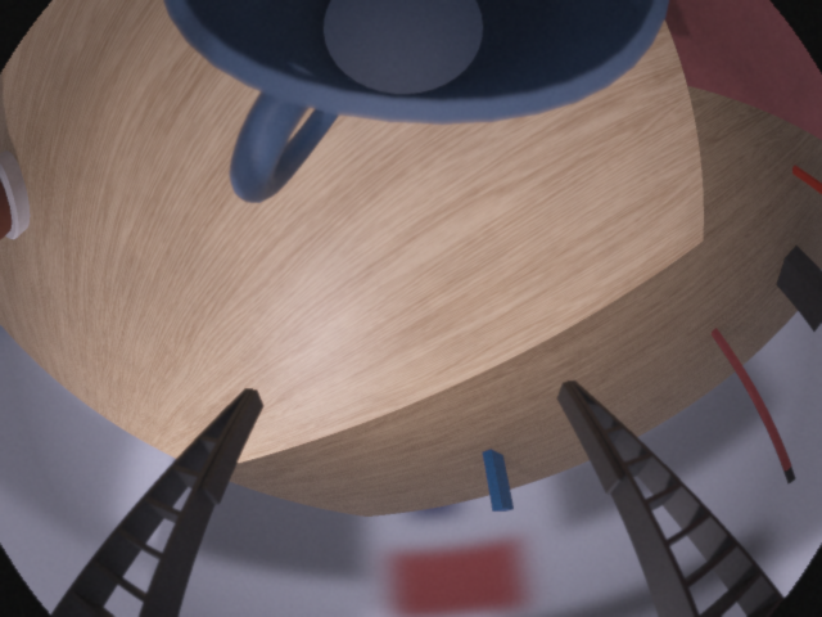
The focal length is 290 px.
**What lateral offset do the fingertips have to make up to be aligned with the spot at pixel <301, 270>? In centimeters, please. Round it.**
6 centimeters to the left

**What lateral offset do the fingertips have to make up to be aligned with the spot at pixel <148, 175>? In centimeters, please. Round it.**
15 centimeters to the left

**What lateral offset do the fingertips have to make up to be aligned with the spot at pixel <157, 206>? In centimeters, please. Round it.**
16 centimeters to the left

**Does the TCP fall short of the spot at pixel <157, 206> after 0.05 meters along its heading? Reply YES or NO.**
YES

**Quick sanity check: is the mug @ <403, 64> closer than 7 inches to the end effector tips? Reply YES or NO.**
YES

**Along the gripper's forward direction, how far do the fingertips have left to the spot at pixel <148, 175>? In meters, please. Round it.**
Around 0.07 meters

